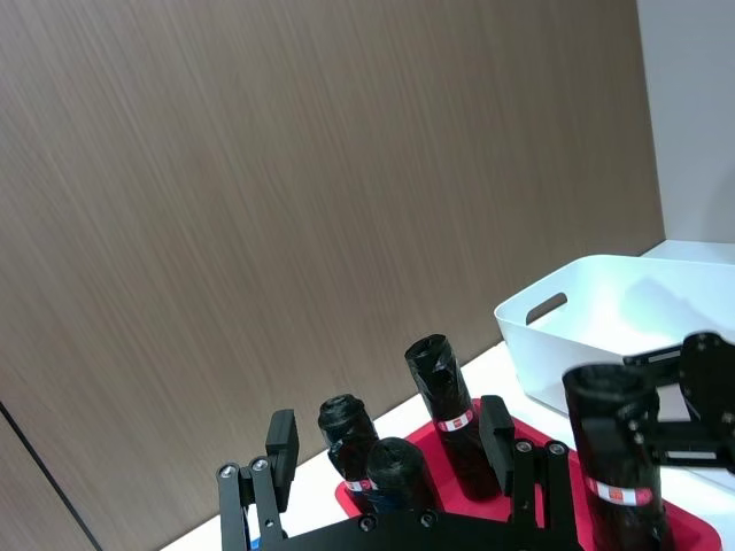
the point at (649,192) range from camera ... 81.0 centimeters
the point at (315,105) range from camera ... 52.9 centimeters
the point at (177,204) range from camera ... 47.8 centimeters
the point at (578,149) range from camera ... 72.2 centimeters
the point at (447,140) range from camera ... 61.5 centimeters
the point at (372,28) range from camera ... 54.7 centimeters
